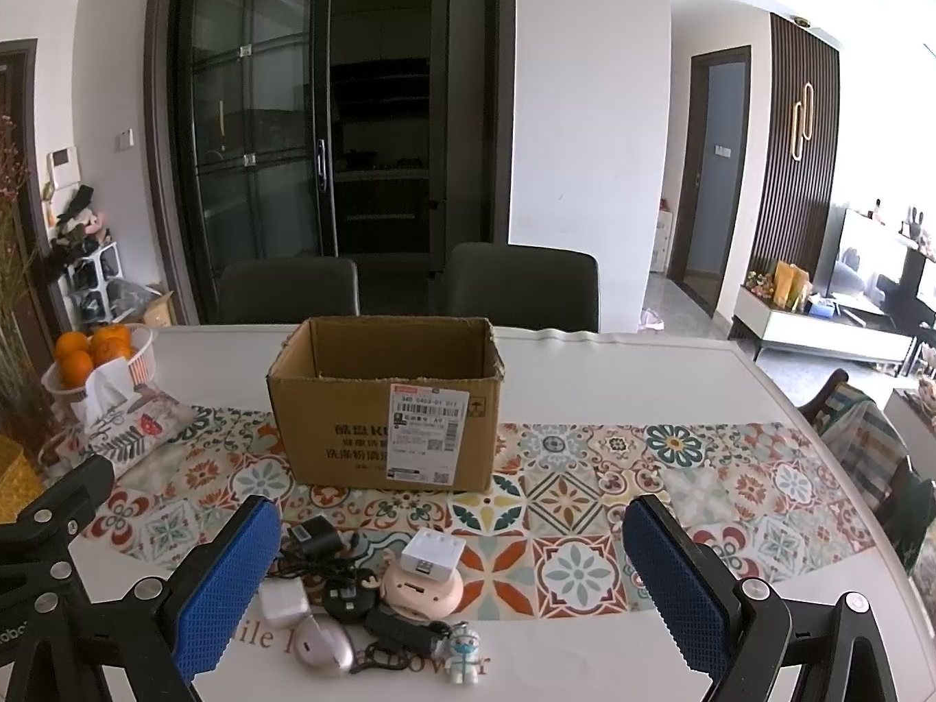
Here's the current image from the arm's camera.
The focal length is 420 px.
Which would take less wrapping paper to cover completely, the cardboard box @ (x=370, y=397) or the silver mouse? the silver mouse
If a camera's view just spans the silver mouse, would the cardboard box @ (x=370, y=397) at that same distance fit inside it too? no
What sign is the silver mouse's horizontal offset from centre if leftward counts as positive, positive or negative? positive
